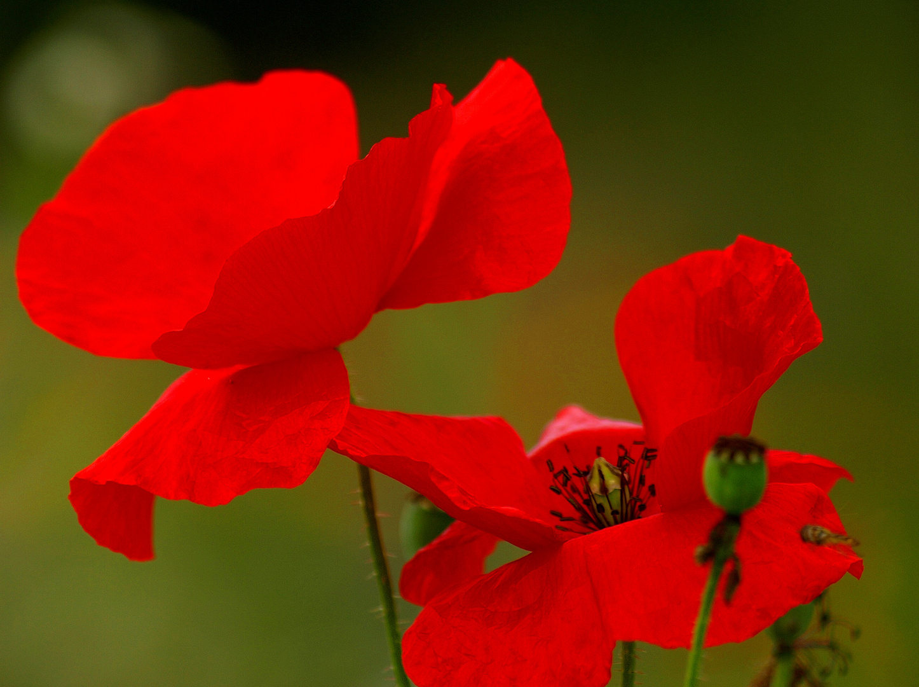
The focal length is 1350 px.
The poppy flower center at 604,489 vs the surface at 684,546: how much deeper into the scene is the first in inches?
1.3 inches
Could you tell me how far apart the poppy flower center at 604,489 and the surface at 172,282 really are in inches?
3.2 inches
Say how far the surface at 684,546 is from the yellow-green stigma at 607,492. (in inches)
1.4 inches
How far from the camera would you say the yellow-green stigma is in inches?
8.3 inches
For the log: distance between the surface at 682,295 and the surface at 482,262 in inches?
1.3 inches
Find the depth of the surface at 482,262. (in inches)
8.5 inches
